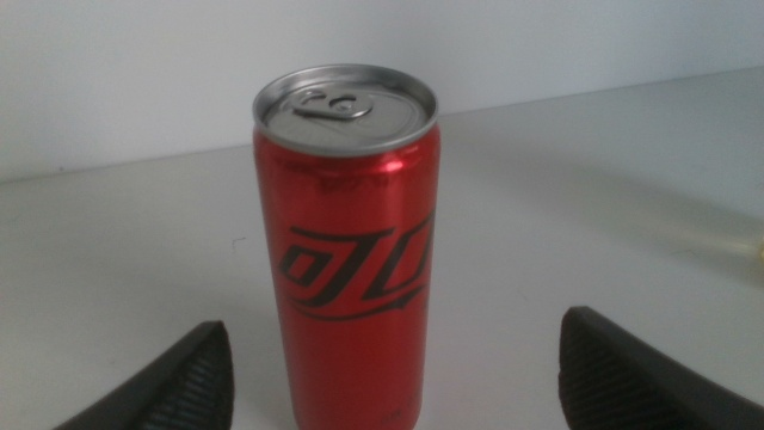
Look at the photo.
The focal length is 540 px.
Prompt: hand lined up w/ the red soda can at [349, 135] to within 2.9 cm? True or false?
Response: false

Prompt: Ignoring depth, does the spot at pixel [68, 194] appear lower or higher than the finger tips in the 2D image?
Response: higher

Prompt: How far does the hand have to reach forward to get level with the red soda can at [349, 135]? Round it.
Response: 2 in

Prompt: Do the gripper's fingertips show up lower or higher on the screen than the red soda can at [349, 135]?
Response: lower

